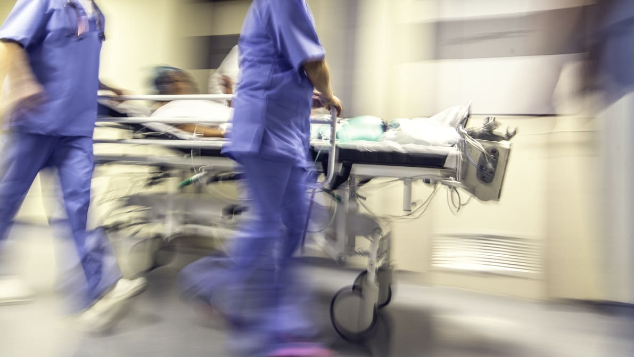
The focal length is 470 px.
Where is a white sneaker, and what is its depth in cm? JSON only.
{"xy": [110, 306], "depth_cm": 168.7}
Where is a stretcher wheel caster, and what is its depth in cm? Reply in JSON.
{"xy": [351, 315], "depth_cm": 166.9}
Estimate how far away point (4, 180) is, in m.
1.519
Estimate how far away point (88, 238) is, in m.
1.603
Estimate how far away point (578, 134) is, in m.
2.301
